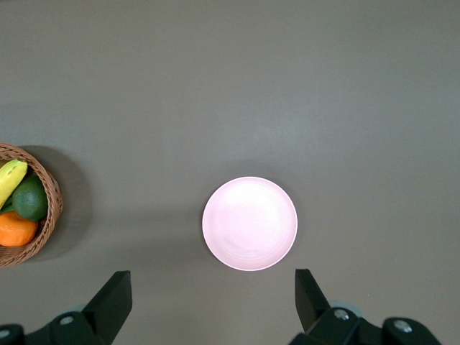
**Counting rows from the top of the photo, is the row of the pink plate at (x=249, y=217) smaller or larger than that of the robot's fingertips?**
Smaller

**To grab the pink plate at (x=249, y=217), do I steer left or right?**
Right

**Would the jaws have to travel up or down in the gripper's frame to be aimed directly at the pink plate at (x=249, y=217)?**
Down

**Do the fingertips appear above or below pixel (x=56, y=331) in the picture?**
Above

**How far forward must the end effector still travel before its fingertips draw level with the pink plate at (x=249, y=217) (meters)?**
0.424 m

